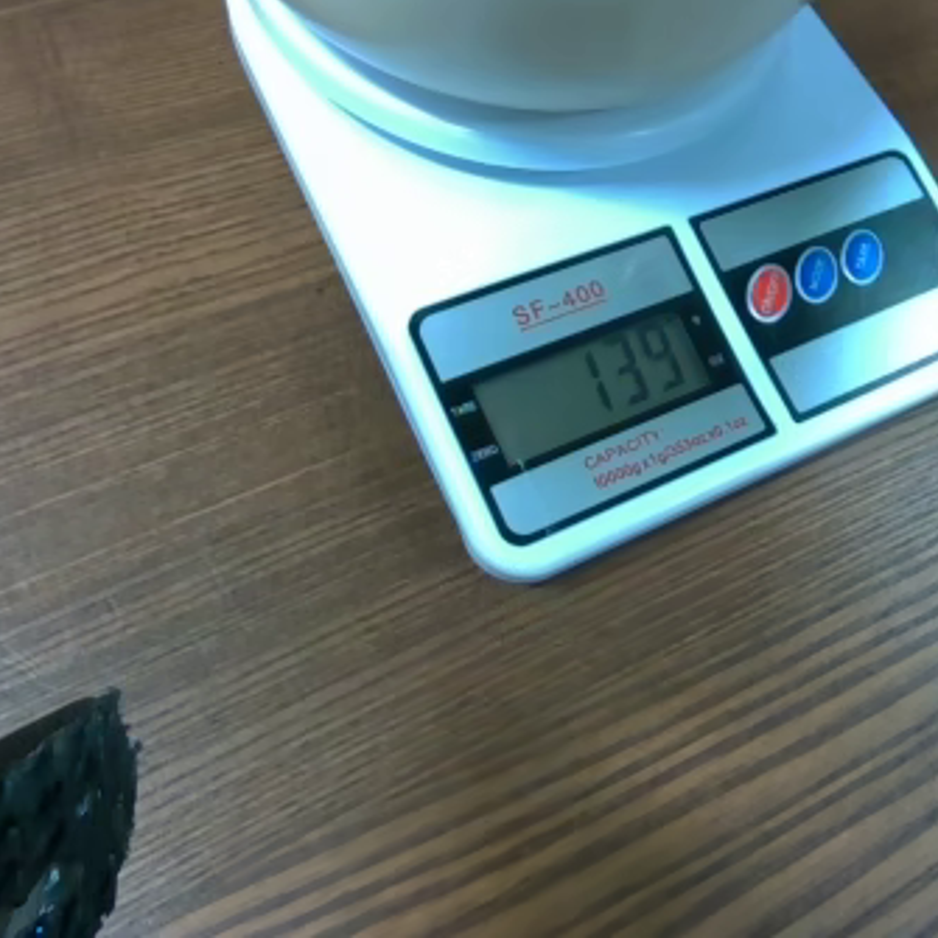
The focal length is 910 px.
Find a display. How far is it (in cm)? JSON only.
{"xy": [603, 382], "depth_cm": 20.0}
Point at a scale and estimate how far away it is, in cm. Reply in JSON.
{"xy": [670, 284], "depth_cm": 21.1}
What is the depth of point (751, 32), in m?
0.181
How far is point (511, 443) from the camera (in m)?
0.192
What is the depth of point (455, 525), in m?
0.202
